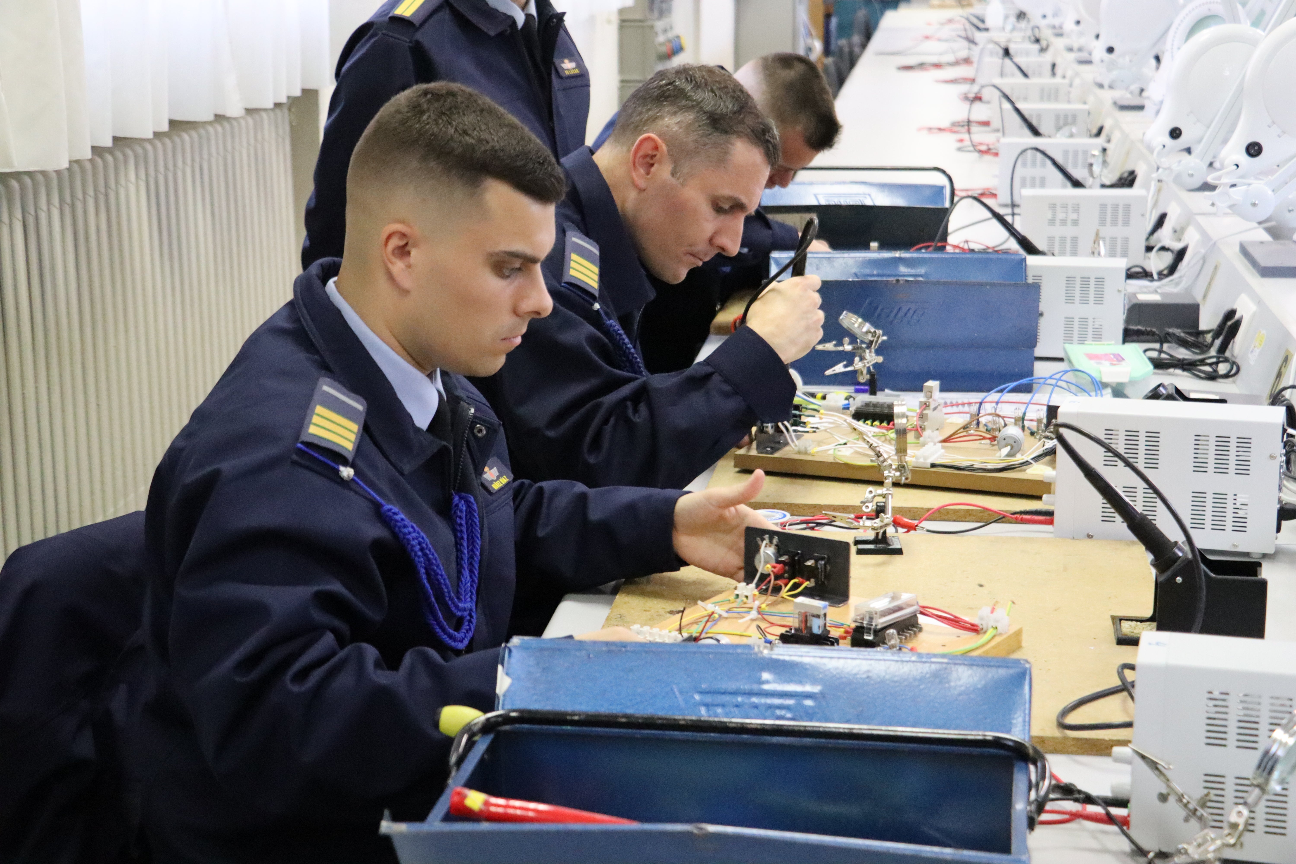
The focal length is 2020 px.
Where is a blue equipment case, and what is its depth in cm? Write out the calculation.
Position in the image: (928, 316)
Edge pixels: (770, 270), (1037, 327)
Span in pixels = √((1037 - 770)² + (327 - 270)²) = 273 px
Actual span ≈ 39.7 cm
Distance = focal length · actual span / span in pixels = 2020 · 39.7 / 273 = 293.8 cm
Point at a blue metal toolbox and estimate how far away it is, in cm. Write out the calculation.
Position in the image: (910, 264)
Edge pixels: (770, 262), (1024, 267)
Span in pixels = √((1024 - 770)² + (267 - 262)²) = 254 px
Actual span ≈ 38.8 cm
Distance = focal length · actual span / span in pixels = 2020 · 38.8 / 254 = 308.6 cm
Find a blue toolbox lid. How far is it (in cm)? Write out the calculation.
Position in the image: (770, 685)
Edge pixels: (502, 670), (1026, 697)
Span in pixels = √((1026 - 502)² + (697 - 670)²) = 525 px
Actual span ≈ 42.3 cm
Distance = focal length · actual span / span in pixels = 2020 · 42.3 / 525 = 162.8 cm
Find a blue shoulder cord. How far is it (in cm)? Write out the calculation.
Position in the image: (432, 562)
Edge pixels: (299, 443), (476, 624)
Span in pixels = √((476 - 299)² + (624 - 443)²) = 253 px
Actual span ≈ 24.3 cm
Distance = focal length · actual span / span in pixels = 2020 · 24.3 / 253 = 194.0 cm
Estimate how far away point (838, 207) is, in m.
3.750
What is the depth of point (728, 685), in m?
1.631
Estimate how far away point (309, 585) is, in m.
1.773
